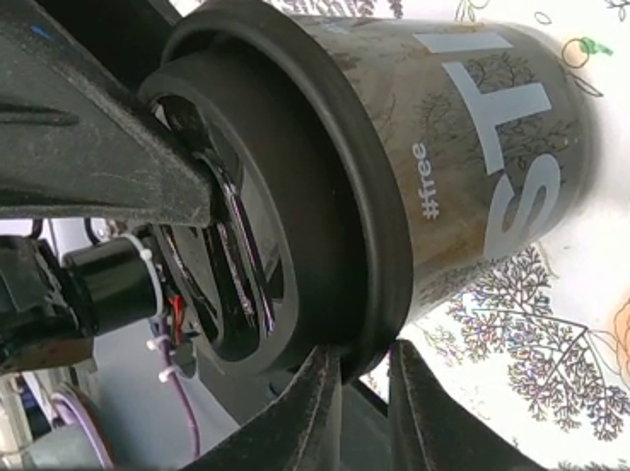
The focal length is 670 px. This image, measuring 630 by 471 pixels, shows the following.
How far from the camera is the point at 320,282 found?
5.06 inches

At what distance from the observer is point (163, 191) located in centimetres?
15.6

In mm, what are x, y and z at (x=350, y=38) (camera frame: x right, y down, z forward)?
(8, -41, 140)

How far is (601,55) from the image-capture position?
6.92 inches

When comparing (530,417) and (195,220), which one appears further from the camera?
(530,417)

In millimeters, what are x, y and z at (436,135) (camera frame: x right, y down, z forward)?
(25, -21, 139)

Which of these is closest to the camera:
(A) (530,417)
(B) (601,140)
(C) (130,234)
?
(B) (601,140)

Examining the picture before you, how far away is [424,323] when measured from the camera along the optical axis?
0.27m

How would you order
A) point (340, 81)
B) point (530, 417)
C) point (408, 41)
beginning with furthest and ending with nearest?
point (530, 417)
point (408, 41)
point (340, 81)

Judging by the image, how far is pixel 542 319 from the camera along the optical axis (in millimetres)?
219

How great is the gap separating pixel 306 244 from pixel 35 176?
72 millimetres

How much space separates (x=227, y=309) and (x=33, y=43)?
69mm

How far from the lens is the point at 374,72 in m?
0.14

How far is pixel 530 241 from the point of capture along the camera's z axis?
0.18 m

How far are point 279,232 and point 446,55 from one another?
0.06 m

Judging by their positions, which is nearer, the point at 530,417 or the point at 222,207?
the point at 222,207

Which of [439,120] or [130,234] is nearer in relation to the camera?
[439,120]

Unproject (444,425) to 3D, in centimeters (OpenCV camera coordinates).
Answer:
(1.8, 2.7, 9.3)

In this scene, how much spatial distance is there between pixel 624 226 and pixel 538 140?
4.3cm

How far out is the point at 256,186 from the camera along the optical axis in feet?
0.42

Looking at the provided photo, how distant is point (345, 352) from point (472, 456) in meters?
0.06

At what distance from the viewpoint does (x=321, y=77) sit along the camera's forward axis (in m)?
0.13

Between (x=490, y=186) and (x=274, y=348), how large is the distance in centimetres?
6.0
